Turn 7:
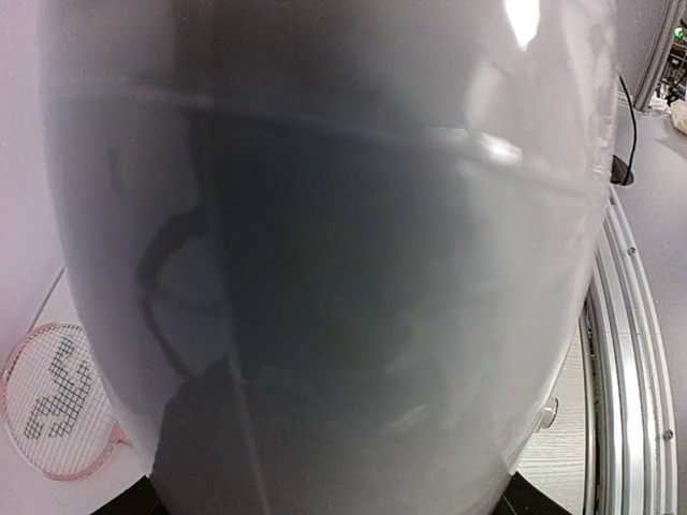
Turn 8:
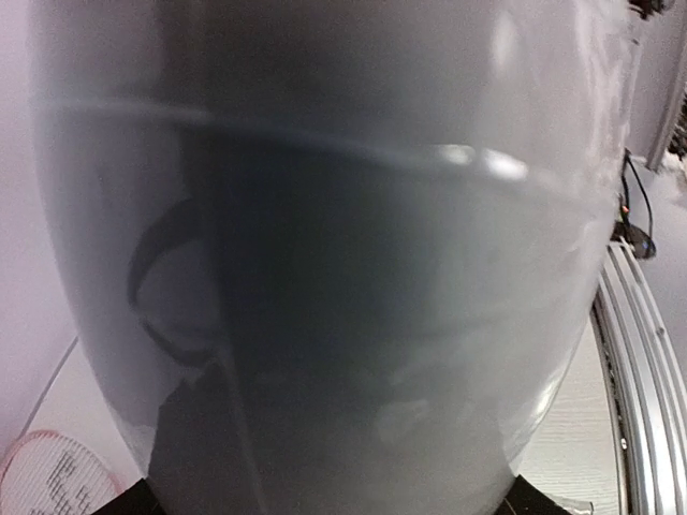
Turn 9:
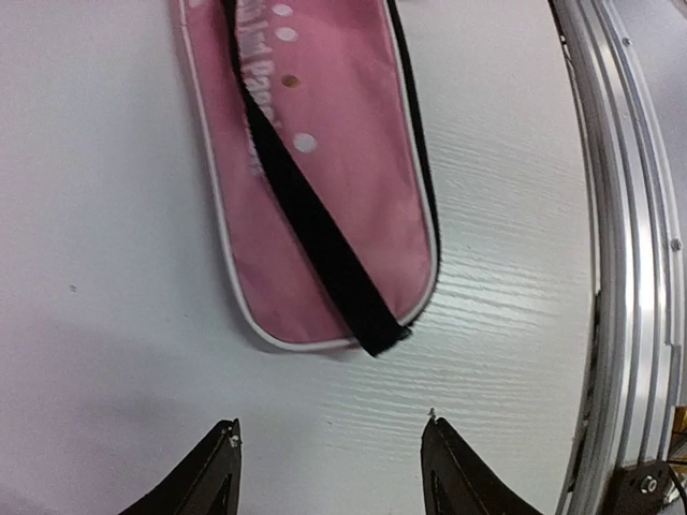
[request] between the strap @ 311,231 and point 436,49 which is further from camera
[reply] point 436,49
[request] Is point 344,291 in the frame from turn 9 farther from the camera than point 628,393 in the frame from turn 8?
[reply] no
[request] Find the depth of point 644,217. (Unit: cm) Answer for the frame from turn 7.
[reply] 41.0
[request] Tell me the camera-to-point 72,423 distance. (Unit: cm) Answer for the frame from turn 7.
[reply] 31.5
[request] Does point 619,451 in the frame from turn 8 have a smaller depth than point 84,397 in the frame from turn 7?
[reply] yes
